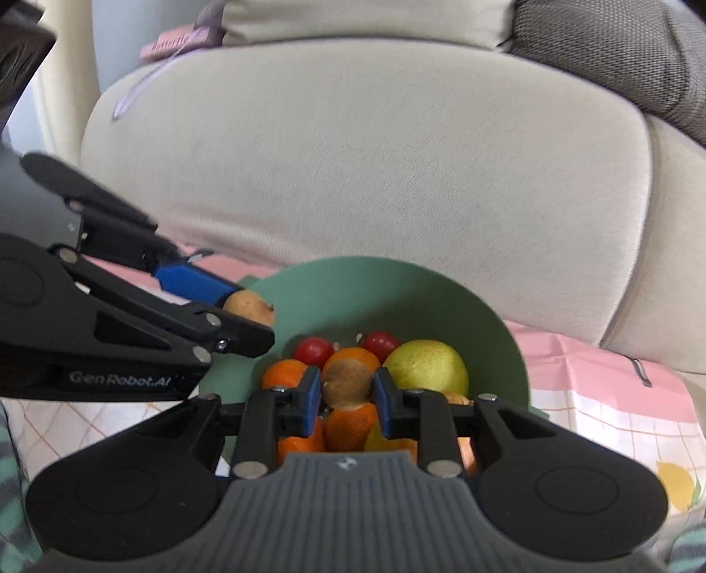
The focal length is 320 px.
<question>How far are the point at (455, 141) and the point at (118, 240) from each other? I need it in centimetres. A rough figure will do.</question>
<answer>About 31 centimetres, straight-line.</answer>
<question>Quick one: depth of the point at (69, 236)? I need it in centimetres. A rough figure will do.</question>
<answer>About 10 centimetres.</answer>
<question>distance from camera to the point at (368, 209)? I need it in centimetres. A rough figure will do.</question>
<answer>The depth is 35 centimetres.</answer>
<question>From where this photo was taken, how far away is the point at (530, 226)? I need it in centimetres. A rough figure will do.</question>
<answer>About 30 centimetres.</answer>
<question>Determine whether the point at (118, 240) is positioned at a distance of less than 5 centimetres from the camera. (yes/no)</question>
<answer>No.</answer>
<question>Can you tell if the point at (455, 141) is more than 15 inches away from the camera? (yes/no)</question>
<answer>No.</answer>
